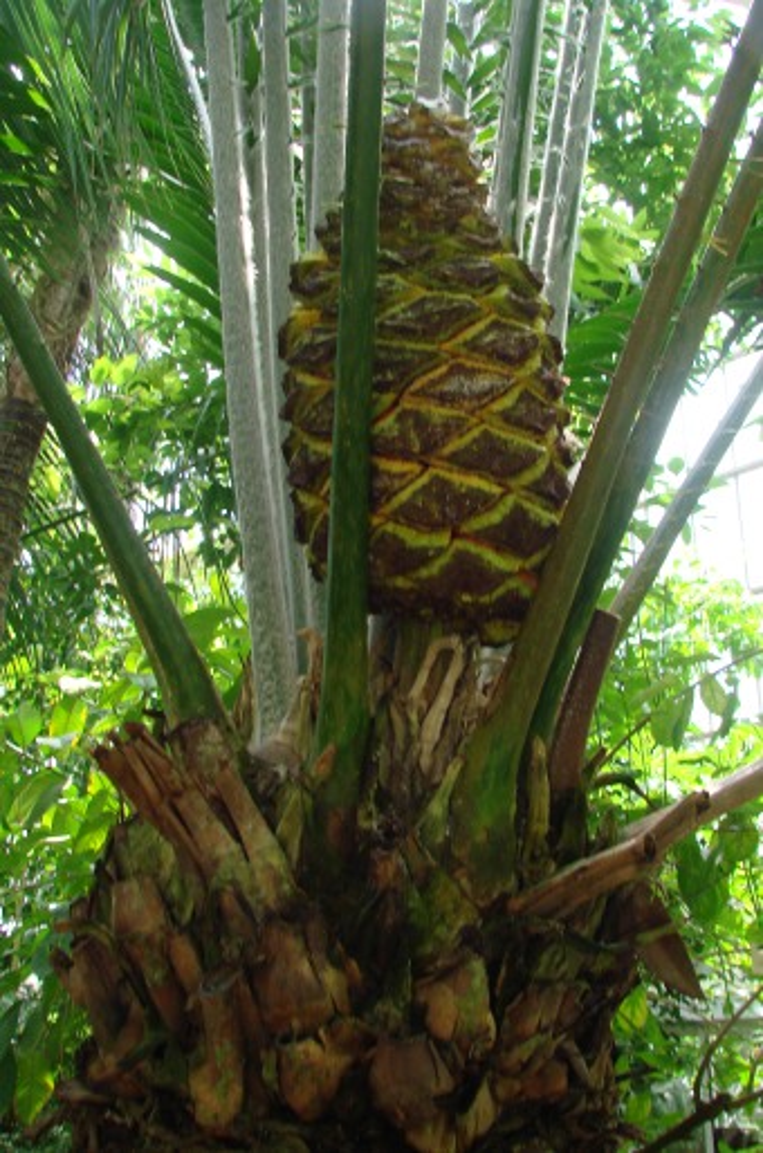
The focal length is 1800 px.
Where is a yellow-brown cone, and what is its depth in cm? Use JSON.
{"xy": [438, 393], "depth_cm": 129.3}
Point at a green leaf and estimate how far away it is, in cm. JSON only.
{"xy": [699, 882], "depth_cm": 163.9}
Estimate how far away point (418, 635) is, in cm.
135.7
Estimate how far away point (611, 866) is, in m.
1.206
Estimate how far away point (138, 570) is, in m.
1.277
